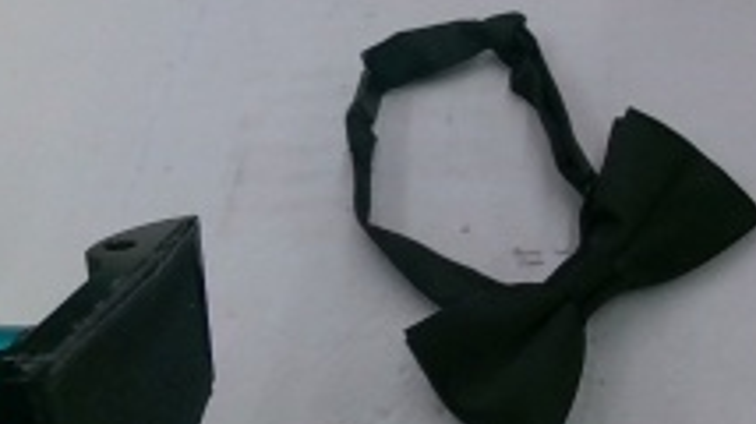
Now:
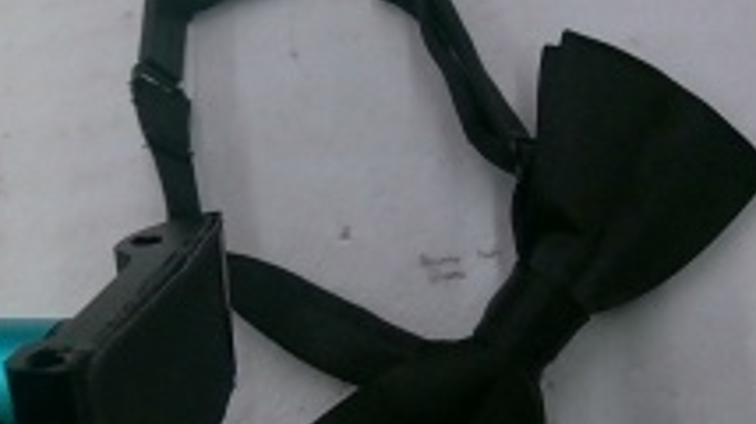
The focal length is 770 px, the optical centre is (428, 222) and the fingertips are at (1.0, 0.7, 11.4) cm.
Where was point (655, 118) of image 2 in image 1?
[682, 166]
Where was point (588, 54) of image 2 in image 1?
[642, 123]
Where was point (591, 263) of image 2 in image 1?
[629, 246]
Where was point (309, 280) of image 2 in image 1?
[436, 252]
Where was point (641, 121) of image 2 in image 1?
[672, 167]
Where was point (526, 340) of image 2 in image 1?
[578, 289]
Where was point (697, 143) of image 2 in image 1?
[710, 186]
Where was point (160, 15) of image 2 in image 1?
[369, 84]
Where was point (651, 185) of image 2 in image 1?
[675, 205]
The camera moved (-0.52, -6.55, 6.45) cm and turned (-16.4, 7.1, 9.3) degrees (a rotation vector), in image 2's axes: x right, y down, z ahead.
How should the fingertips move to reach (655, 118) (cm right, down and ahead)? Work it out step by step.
In image 1: (682, 166)
Lens distortion: small
With the camera's turn undone = (682, 166) rotated by (16.4, -7.1, -9.3) degrees = (563, -96)
Parallax in y = -96 - 118 = -214 px
Pixels from centre = -96 - 222 = -318 px
Depth = (focal length · move down - pixels from centre · move ahead) / parallax = (770 · (-6.55) - (-318) · 6.45) / (-214) = (-5043.5 - (-2051.1)) / (-214) = -2992.4 / (-214) = 14.0 cm
Right of the camera = (x - centre x) · depth / focal length = (655 - 428) · 14.0 / 770 = 4.1 cm
Down from the camera = (y - centre y) · depth / focal length = (118 - 222) · 14.0 / 770 = -1.9 cm
From the fingertips = (right, down, depth) - fingertips = (4.1, -1.9, 14.0) - (1.0, 0.7, 11.4) = (3.1, -2.6, 2.6) cm
Between the fingers? no
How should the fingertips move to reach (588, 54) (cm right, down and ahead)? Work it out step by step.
In image 1: (642, 123)
Lens distortion: small
With the camera's turn undone = (642, 123) rotated by (16.4, -7.1, -9.3) degrees = (518, -139)
Parallax in y = -139 - 54 = -193 px
Pixels from centre = -139 - 222 = -361 px
Depth = (focal length · move down - pixels from centre · move ahead) / parallax = (770 · (-6.55) - (-361) · 6.45) / (-193) = (-5043.5 - (-2328.45)) / (-193) = -2715.05 / (-193) = 14.1 cm
Right of the camera = (x - centre x) · depth / focal length = (588 - 428) · 14.1 / 770 = 2.9 cm
Down from the camera = (y - centre y) · depth / focal length = (54 - 222) · 14.1 / 770 = -3.1 cm
From the fingertips = (right, down, depth) - fingertips = (2.9, -3.1, 14.1) - (1.0, 0.7, 11.4) = (1.9, -3.8, 2.7) cm
Between the fingers? no
